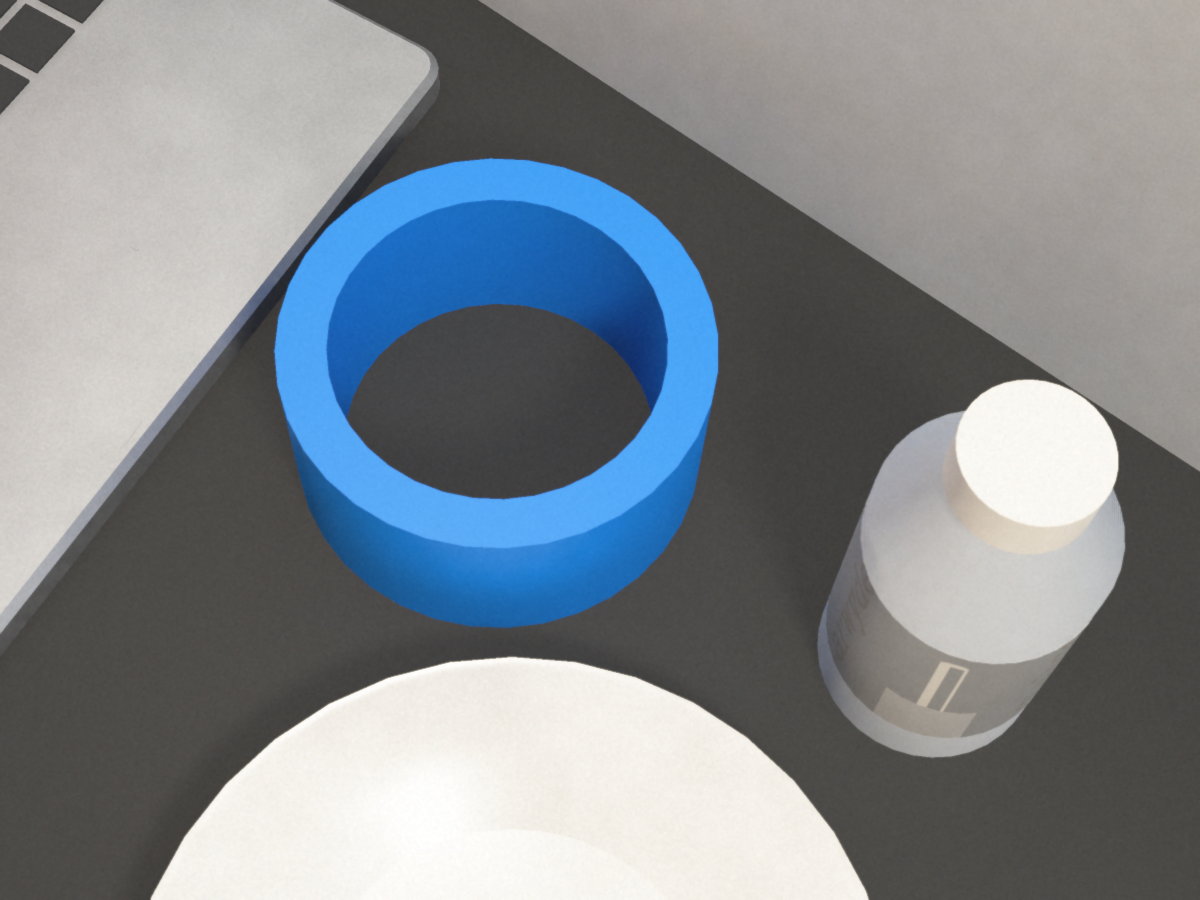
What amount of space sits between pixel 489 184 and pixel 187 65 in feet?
0.348

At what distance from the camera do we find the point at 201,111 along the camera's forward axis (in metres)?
0.498

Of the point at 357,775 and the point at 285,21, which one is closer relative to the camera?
the point at 357,775

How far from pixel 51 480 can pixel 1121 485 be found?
0.257 metres

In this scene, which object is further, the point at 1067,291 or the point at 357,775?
the point at 1067,291

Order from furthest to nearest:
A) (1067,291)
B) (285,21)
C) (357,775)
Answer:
1. (285,21)
2. (1067,291)
3. (357,775)

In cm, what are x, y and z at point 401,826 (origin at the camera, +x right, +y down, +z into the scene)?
(-4.4, 8.3, 42.5)

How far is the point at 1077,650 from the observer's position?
0.456 m

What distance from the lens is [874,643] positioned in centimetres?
40.6

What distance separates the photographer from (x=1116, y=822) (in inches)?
17.26

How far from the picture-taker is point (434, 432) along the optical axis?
47.4cm

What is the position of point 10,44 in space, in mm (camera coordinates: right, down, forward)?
(-153, -106, 504)

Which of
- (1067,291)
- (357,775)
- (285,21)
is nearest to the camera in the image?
(357,775)

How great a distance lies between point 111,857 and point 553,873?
97 millimetres

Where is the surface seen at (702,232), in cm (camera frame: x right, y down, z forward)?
(2.7, -5.6, 50.2)

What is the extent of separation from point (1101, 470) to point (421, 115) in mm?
228

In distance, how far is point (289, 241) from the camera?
0.483 metres

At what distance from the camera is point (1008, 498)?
1.157 feet

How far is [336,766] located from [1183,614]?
0.664 feet

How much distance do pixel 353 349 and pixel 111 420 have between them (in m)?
0.060

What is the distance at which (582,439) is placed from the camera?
47.5cm

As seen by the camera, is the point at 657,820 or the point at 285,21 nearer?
the point at 657,820

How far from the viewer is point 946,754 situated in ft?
1.450
